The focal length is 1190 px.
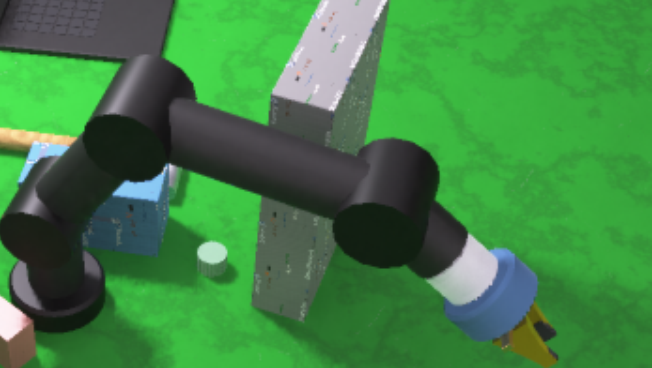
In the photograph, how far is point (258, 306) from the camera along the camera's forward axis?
1.26 metres

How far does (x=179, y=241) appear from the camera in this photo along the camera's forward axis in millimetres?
1319

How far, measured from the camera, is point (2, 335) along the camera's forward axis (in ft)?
3.71

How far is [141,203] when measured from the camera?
4.074ft

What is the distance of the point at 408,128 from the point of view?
1.49 metres

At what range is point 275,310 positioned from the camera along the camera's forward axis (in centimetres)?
125.5

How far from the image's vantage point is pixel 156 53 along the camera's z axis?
153.4 centimetres

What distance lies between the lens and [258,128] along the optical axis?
3.345ft

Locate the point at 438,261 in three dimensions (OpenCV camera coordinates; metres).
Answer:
(0.096, 0.067, 1.030)

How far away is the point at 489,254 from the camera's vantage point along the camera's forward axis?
106.0cm
